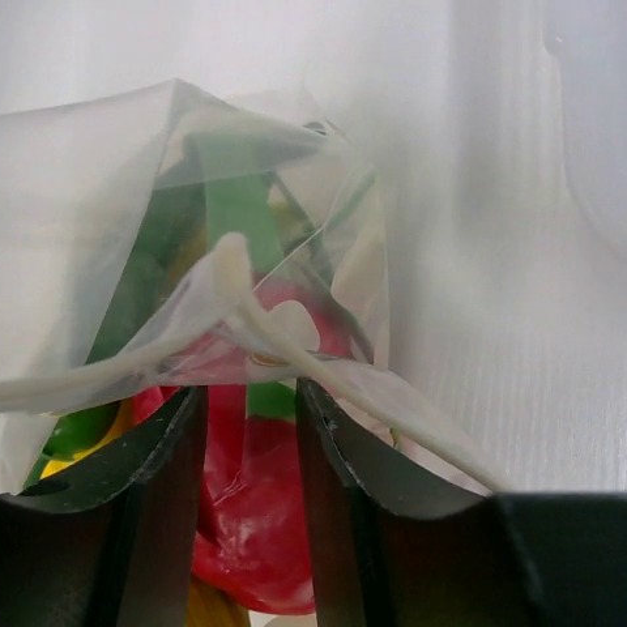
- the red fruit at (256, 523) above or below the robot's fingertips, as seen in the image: below
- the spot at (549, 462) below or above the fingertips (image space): below
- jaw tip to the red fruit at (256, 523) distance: 4 centimetres
